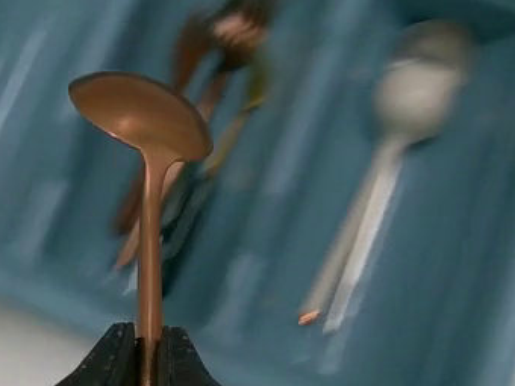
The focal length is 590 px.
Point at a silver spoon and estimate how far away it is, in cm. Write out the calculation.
Position in the image: (415, 94)
Endpoints: (301, 323), (452, 23)
Apparent span = √((452 − 301)² + (323 − 23)²) = 336 px
Actual span ≈ 21.0 cm
Depth = focal length × actual span ÷ apparent span = 590 × 21.0 ÷ 336 = 36.9 cm
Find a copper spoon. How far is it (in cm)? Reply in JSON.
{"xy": [140, 112], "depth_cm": 17.0}
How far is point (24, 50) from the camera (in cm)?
39.0
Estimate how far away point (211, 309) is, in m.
0.325
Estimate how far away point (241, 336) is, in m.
0.317
